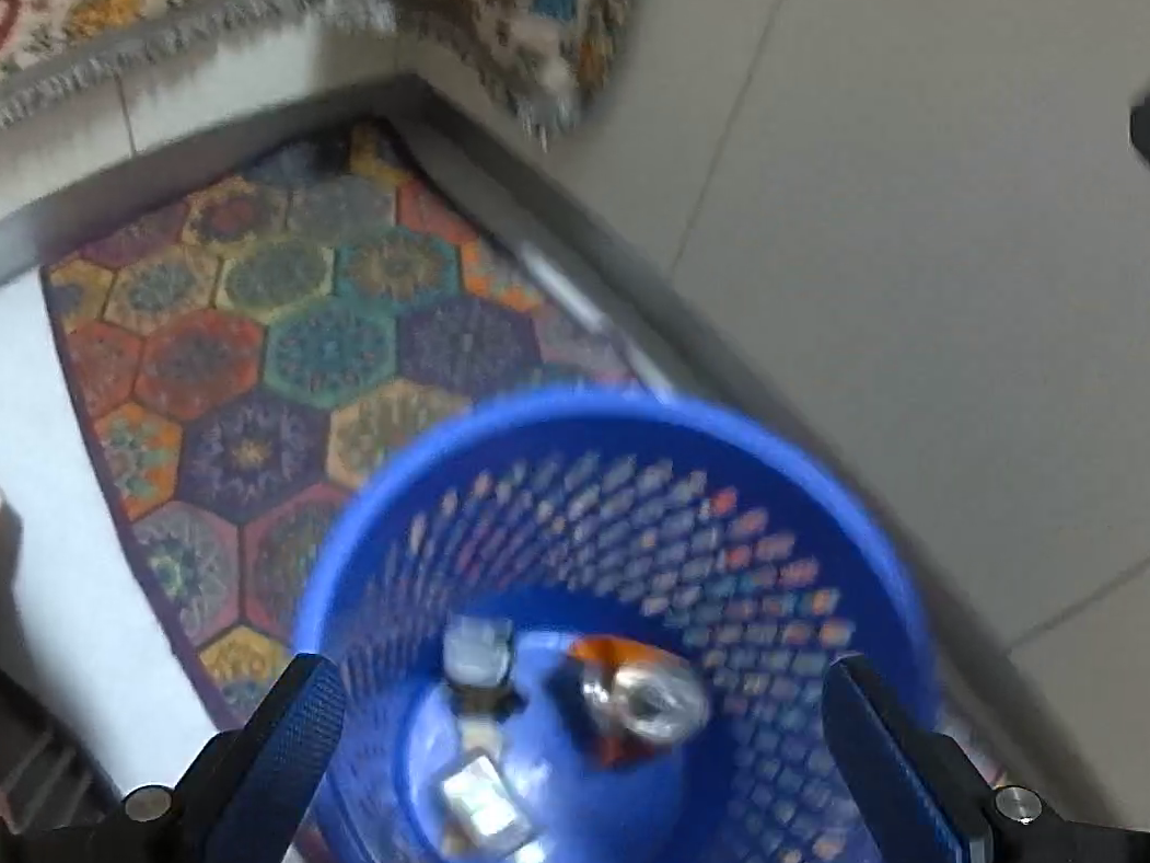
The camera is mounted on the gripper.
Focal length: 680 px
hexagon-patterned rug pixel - (320, 349)
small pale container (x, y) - (478, 652)
